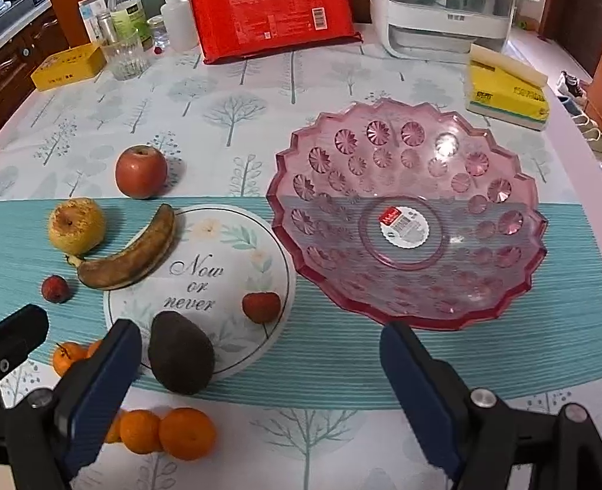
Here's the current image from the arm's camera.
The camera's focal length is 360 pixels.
Camera-to-surface at (69,448) range?
Options: 2.5 cm | 5.9 cm | 3.8 cm | 1.6 cm
Answer: 5.9 cm
Determine the distance from the surface at (266,216) to the surface at (235,178).
Options: 34.6 cm | 7.2 cm | 15.8 cm
Answer: 7.2 cm
Taking depth into account, what's the distance between the surface at (197,342) and the surface at (529,24)?
Options: 354.8 cm | 173.3 cm
Answer: 354.8 cm
